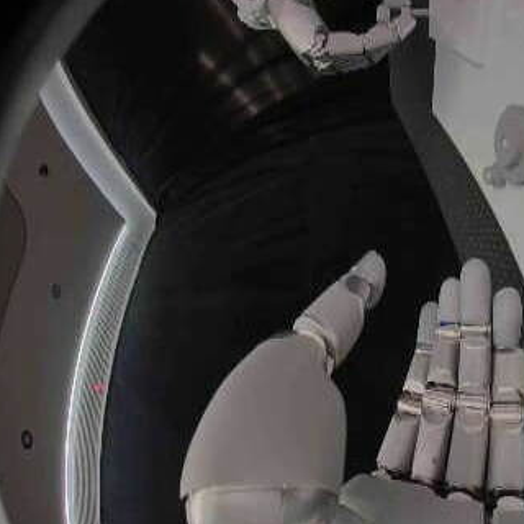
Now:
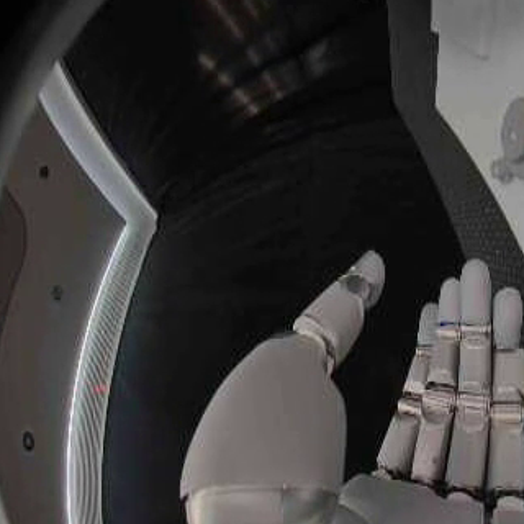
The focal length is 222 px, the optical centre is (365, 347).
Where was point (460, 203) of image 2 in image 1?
[456, 207]
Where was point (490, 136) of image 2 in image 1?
[484, 142]
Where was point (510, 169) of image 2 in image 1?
[502, 175]
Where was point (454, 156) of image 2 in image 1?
[450, 160]
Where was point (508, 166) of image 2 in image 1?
[500, 171]
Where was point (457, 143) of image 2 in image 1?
[453, 147]
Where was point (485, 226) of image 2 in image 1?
[479, 230]
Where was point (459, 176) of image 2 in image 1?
[455, 180]
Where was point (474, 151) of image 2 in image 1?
[469, 156]
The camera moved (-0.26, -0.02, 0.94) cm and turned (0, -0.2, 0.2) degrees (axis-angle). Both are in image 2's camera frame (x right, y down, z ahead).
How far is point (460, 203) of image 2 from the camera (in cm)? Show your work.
In image 1: (456, 207)
Lens distortion: too large to triangulate
Estimated depth ≈ 29.7 cm
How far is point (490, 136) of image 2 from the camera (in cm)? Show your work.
In image 1: (484, 142)
Lens distortion: too large to triangulate
Estimated depth ≈ 17.5 cm
